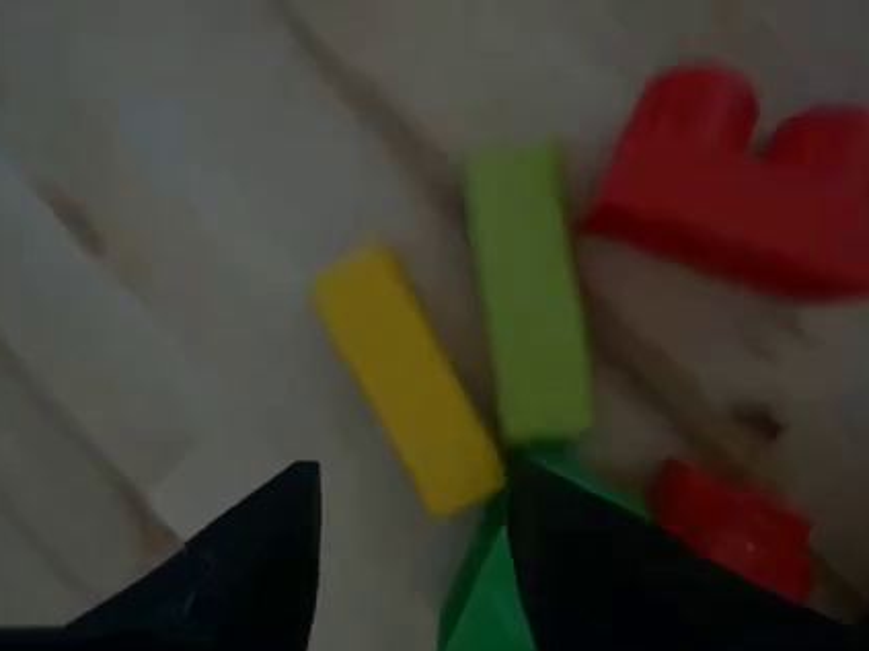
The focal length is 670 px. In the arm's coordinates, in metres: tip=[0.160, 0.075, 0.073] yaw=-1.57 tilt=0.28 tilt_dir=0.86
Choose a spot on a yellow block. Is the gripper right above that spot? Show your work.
Yellow block: at (407, 380)
Where the gripper would land: (451, 398)
Gap right in the image ≈ -0.012 m
Gap up in the image ≈ 0.004 m
Image right, in the arm's axes = (cos(yaw), sin(yaw)) = (cos(-1.57), sin(-1.57)) = (0.001, -1.000)
Image up, in the arm's axes = (-sin(yaw), cos(yaw)) = (1.000, 0.001)
Move = gap right * image right + gap up * image up = -0.012 * (0.001, -1.000) + 0.004 * (1.000, 0.001) = (0.004, 0.012) m
New position = tip + move = (0.160, 0.075) + (0.004, 0.012) = (0.164, 0.087) m
Length of the move = sqrt(0.004^2 + 0.012^2) = 0.013 m
Lined up (within 0.02 m)? 0.013 < 0.02, so yes
